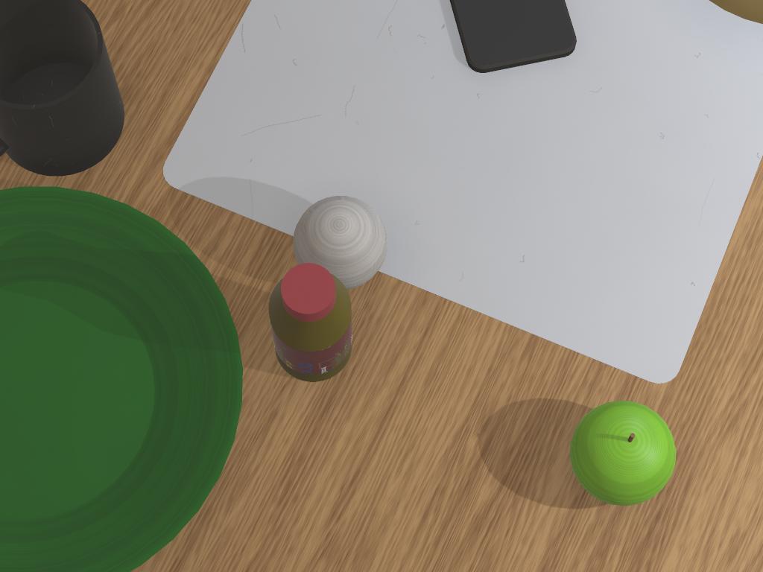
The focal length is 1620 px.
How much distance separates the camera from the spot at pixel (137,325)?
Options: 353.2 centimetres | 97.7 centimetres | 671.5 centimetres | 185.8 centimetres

97.7 centimetres

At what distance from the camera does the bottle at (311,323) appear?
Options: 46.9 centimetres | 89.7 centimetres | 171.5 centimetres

89.7 centimetres

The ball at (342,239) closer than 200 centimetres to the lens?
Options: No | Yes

Yes

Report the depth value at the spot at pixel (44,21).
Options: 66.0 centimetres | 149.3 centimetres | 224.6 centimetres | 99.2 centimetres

99.2 centimetres

